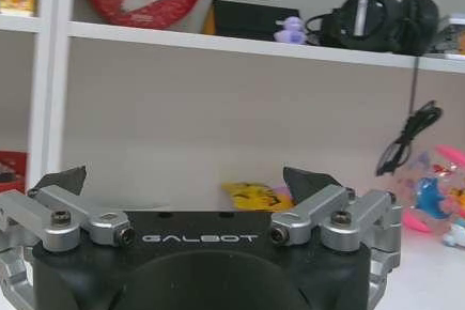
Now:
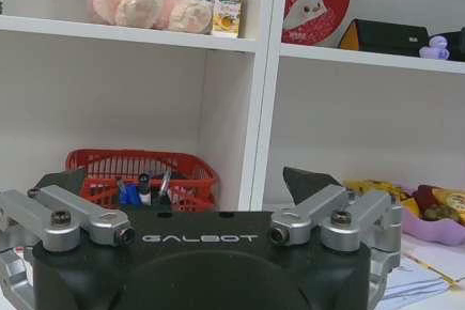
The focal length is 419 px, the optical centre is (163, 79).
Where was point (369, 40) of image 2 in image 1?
[227, 23]
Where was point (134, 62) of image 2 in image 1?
out of view
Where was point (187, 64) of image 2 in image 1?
[25, 52]
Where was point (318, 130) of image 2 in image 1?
[187, 127]
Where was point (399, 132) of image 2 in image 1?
[283, 128]
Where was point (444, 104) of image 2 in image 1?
[335, 97]
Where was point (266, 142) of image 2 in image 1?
[58, 139]
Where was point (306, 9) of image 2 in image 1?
out of view
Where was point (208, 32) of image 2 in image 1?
out of view
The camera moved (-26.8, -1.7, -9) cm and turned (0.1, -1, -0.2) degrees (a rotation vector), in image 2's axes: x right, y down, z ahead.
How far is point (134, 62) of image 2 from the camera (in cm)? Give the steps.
In image 1: out of view, so can't triangulate
Depth by eye ≈ 78.2 cm
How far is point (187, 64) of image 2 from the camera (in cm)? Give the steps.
In image 1: (25, 52)
Lens distortion: small
Without the rotation = (25, 52) rotated by (-0.1, 1, 0.2) degrees = (33, 52)
Parallax in x = 33 - 187 = -154 px
Pixels from centre = 33 - 163 = -130 px
Depth = (focal length × move right - pixels from centre × move ahead) / parallax = (419 × (-26.8) - (-130) × (-9)) / (-154) = (-11229.2 - 1170) / (-154) = -12399.2 / (-154) = 80.5 cm
